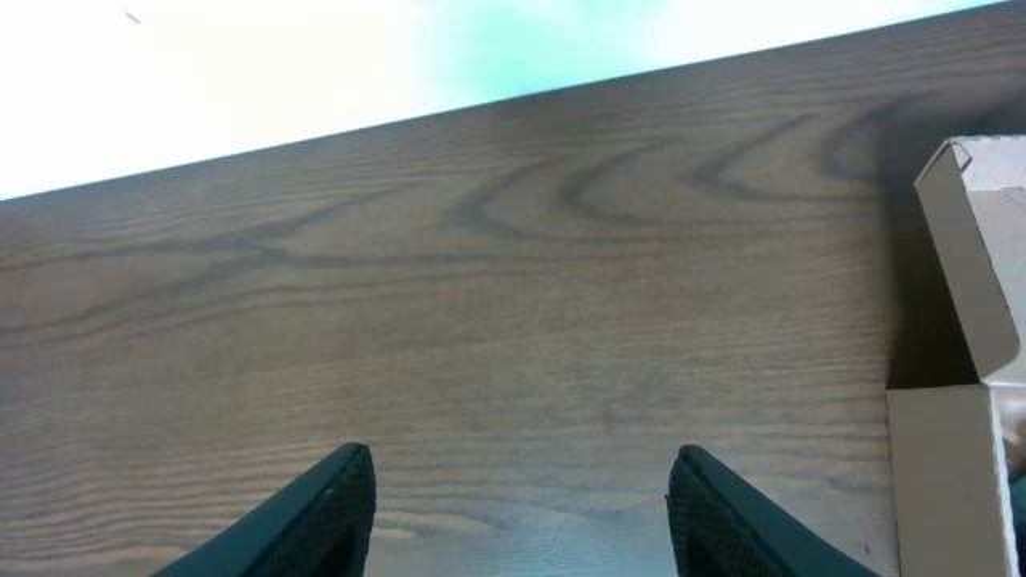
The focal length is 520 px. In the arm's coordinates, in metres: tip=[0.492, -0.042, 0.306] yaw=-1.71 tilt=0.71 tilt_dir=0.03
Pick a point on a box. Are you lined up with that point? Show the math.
Box: pixel (956, 423)
Going straight down, the gripper lands at: (572, 430)
Gap right in the image ≈ 0.221 m
Gap up in the image ≈ 0.006 m
Image right, in the arm's axes = (cos(yaw), sin(yaw)) = (cos(-1.71), sin(-1.71)) = (-0.139, -0.990)
Image up, in the arm's axes = (-sin(yaw), cos(yaw)) = (0.990, -0.139)
Move = gap right × image right + gap up × image up = 0.221 × (-0.139, -0.990) + 0.006 × (0.990, -0.139) = (-0.025, -0.220) m
New position = tip + move = (0.492, -0.042) + (-0.025, -0.220) = (0.467, -0.262) m
Length of the move = √((-0.025)² + (-0.220)²) = 0.221 m
Lined up (within 0.02 m)? 0.221 ≥ 0.02, so no
